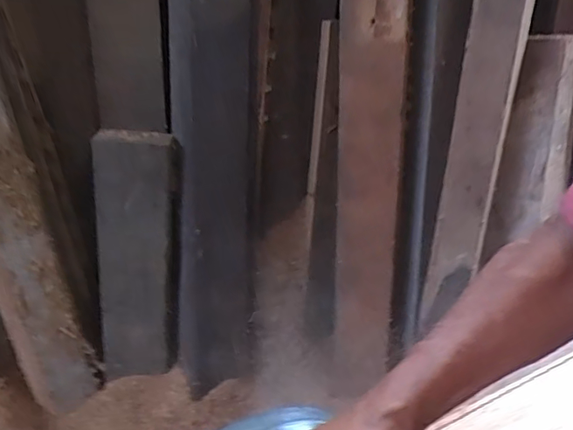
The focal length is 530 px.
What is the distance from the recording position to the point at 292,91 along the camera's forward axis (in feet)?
3.46

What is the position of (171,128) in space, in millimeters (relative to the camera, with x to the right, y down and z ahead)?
(-233, -177, 1069)

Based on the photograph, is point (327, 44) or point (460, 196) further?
point (327, 44)

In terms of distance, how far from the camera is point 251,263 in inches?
41.36

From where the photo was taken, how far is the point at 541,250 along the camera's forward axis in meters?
0.40

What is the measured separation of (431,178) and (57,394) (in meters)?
0.82

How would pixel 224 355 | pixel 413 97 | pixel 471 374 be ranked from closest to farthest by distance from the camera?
pixel 471 374 < pixel 413 97 < pixel 224 355

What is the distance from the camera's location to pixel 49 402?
1001mm

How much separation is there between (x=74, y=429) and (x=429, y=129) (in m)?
0.88

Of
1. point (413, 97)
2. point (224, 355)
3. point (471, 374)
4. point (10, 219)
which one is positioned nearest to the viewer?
point (471, 374)

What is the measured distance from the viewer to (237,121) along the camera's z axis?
3.206 ft

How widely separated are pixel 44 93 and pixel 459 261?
2.492ft

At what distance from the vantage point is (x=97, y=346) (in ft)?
3.31

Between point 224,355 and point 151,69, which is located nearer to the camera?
point 151,69

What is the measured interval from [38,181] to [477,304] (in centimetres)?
71.6

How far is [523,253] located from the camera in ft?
1.33

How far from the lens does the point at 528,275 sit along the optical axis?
38.7cm

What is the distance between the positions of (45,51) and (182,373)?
0.64 m

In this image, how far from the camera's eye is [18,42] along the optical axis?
2.629ft

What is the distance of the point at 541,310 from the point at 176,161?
0.65 meters

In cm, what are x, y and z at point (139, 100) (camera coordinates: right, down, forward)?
(-26.9, -21.0, 96.3)

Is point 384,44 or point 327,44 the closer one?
point 384,44

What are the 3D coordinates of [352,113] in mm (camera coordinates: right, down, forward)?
(115, -178, 918)
